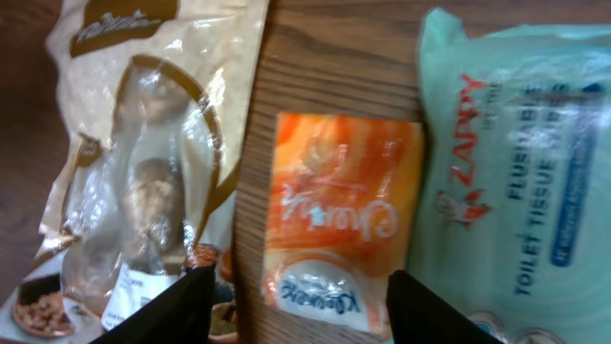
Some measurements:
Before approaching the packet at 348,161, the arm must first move 0.016 m to the right and 0.030 m up.
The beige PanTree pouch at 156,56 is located 0.113 m from the end effector's fingertips.
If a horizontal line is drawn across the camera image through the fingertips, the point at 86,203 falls above it.
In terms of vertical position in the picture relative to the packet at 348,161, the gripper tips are further down.
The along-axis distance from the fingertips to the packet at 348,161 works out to 0.025 m.
